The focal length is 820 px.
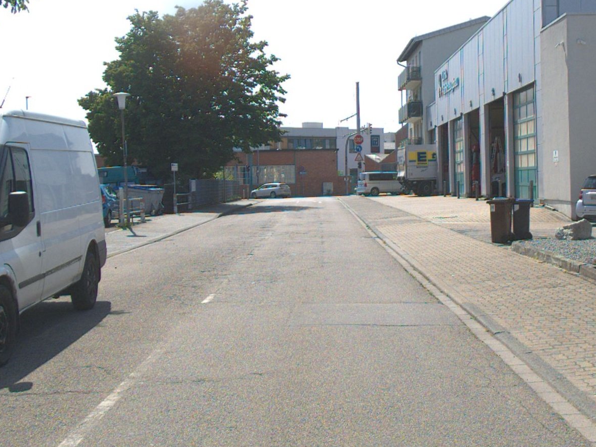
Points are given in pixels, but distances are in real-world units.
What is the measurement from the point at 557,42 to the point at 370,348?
23107 millimetres

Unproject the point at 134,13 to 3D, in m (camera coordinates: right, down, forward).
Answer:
(-9.99, -12.29, 50.36)

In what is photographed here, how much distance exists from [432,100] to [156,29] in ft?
73.8

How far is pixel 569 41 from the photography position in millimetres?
27410

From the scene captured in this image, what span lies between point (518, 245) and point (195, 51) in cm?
3816

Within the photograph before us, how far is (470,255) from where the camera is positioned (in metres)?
15.2

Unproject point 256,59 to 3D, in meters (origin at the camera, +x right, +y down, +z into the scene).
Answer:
(-2.58, -9.85, 51.60)

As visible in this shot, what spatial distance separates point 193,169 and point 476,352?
150 ft

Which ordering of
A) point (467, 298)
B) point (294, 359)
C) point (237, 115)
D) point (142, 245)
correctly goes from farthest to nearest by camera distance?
point (237, 115)
point (142, 245)
point (467, 298)
point (294, 359)

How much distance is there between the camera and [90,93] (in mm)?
51497

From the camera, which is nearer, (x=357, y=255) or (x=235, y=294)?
(x=235, y=294)

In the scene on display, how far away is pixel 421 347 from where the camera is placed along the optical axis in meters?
7.60

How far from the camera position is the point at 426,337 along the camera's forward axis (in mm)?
8076

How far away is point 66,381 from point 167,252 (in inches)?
466

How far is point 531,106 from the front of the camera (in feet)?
110

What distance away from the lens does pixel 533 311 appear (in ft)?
30.1

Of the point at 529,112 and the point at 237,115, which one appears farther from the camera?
the point at 237,115

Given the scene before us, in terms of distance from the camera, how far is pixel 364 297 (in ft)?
35.7

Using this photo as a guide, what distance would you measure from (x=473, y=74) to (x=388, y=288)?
1384 inches

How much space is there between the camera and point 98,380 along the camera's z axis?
669cm

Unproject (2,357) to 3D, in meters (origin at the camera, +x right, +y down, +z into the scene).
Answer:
(-2.49, 1.08, 7.13)

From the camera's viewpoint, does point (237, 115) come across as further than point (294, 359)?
Yes

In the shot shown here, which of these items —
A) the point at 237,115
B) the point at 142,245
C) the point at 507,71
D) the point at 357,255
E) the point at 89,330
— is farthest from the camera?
the point at 237,115
